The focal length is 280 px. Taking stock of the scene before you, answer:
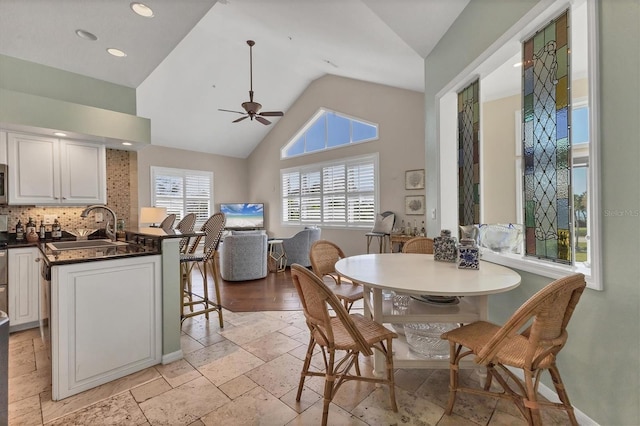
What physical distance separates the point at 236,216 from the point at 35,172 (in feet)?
17.5

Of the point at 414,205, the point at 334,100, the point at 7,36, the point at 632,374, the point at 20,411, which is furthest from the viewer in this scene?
the point at 334,100

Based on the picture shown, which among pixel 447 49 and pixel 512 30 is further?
pixel 447 49

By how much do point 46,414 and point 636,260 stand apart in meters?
3.33

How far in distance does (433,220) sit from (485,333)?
1.80 meters

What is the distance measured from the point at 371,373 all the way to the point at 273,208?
6.55 m

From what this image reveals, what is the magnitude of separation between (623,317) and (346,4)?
10.9 feet

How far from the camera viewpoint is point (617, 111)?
140cm

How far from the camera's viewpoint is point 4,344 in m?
1.04

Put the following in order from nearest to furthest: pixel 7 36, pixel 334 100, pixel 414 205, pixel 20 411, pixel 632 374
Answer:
pixel 632 374 < pixel 20 411 < pixel 7 36 < pixel 414 205 < pixel 334 100

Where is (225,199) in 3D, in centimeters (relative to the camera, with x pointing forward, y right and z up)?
(850, -284, 41)

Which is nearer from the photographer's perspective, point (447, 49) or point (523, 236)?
point (523, 236)

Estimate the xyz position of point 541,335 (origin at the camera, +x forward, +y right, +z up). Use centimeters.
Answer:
(130, 102, -56)

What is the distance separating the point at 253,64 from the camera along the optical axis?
19.3ft

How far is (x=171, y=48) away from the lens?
3059 millimetres

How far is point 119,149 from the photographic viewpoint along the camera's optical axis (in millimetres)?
3752

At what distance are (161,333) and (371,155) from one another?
16.2 ft

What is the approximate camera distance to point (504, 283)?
5.35 feet

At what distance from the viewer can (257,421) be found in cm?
165

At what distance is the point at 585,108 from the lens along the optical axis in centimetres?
245

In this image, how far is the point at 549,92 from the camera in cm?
188

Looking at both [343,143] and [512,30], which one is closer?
[512,30]

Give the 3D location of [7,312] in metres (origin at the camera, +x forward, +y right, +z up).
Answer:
(2.88, -3.17, -1.01)
